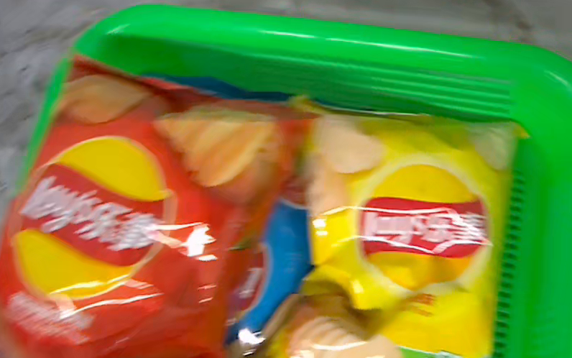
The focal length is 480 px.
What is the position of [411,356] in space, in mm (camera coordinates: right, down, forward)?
(72, 95, 273)

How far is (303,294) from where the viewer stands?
1.078 feet

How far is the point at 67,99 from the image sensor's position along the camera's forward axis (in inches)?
12.54

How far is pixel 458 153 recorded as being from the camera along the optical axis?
287mm

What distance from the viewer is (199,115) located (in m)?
0.288

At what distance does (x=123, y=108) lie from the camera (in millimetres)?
300

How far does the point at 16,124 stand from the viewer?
0.530 m

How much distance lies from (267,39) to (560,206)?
0.723 ft

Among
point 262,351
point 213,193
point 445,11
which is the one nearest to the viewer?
point 213,193

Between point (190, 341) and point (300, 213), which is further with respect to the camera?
point (300, 213)

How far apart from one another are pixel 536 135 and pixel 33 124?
445 millimetres

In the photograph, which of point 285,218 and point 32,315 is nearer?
point 32,315

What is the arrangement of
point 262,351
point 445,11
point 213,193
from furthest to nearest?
point 445,11 → point 262,351 → point 213,193

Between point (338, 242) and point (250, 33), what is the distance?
0.461 feet

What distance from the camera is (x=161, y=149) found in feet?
0.928

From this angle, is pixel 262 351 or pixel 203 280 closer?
pixel 203 280

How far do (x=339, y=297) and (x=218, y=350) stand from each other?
73 millimetres

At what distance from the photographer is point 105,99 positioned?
308mm

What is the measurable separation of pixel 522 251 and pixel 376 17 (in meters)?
0.217

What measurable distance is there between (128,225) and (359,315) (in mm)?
134

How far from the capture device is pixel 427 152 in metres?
0.291

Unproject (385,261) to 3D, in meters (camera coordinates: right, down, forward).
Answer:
(0.061, 0.047, 0.292)

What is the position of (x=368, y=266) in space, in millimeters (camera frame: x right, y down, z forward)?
(51, 50, 296)
